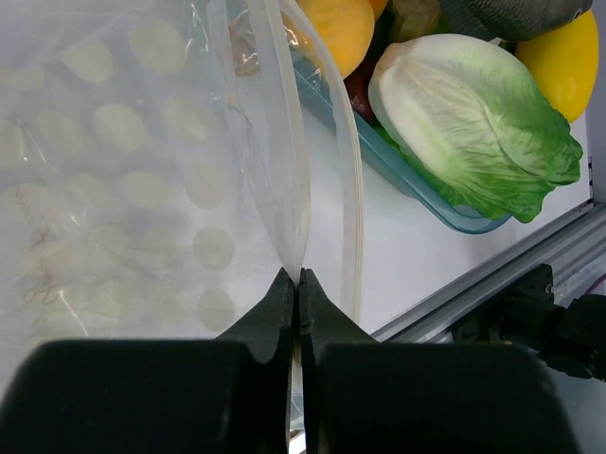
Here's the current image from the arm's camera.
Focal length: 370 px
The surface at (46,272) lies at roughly 254mm from the camera.
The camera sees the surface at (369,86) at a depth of 259mm.
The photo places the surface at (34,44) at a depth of 233mm.
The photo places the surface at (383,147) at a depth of 267mm.
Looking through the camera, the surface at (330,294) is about 360mm away.
